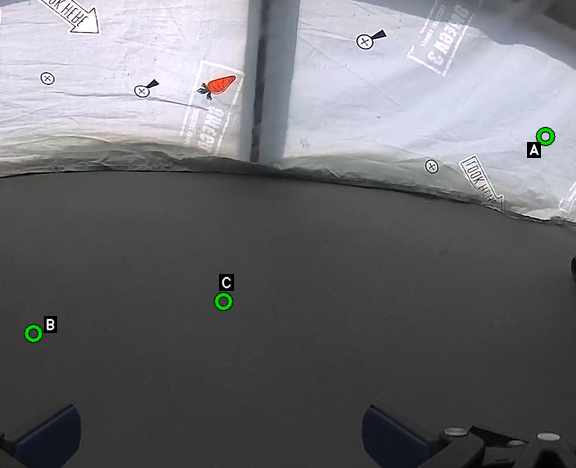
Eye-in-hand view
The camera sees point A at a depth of 78.1 cm.
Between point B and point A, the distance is 98.6 cm.
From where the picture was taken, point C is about 53.4 cm away.
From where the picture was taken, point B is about 44.1 cm away.
